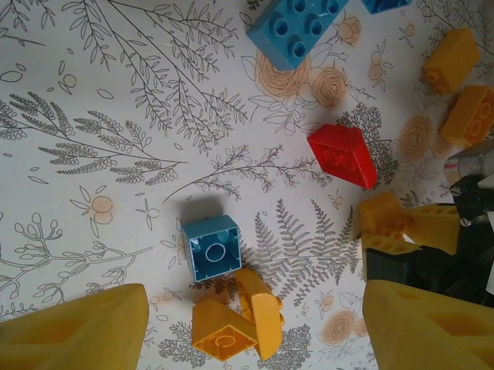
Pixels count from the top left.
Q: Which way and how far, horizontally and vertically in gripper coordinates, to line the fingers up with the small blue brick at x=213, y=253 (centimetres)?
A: 2.5 left, 5.1 down
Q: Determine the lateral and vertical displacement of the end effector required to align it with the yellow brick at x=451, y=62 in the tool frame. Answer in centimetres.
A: 15.6 right, 5.7 up
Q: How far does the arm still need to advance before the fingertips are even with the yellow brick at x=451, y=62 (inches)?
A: 7.2
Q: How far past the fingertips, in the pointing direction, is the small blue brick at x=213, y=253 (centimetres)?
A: 8.4
